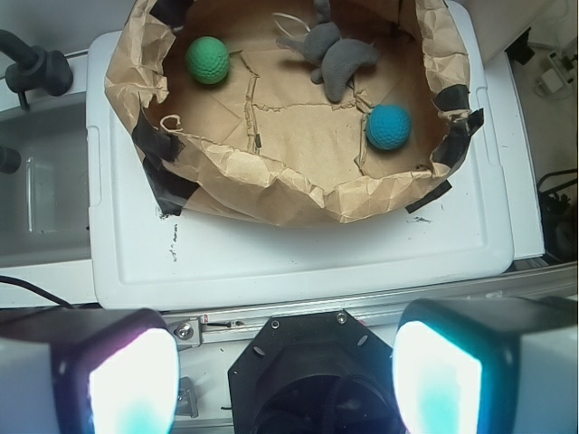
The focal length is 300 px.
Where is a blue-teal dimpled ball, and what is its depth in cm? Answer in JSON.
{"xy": [389, 127], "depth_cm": 26.2}
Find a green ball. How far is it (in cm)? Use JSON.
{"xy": [209, 61], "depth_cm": 26.3}
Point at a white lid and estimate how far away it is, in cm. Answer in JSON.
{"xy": [298, 254], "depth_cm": 28.4}
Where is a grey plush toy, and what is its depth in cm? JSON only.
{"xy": [336, 54], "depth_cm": 26.0}
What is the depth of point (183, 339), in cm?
27.5
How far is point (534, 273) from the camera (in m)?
0.28
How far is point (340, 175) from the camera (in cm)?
28.9
